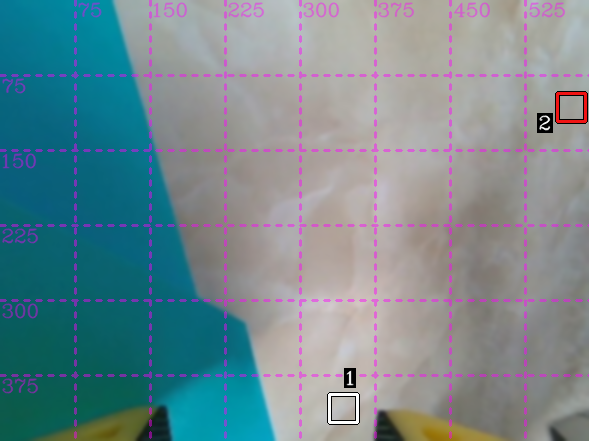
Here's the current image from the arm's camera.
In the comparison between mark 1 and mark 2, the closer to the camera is mark 1.
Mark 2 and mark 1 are 18.2 centimeters apart.
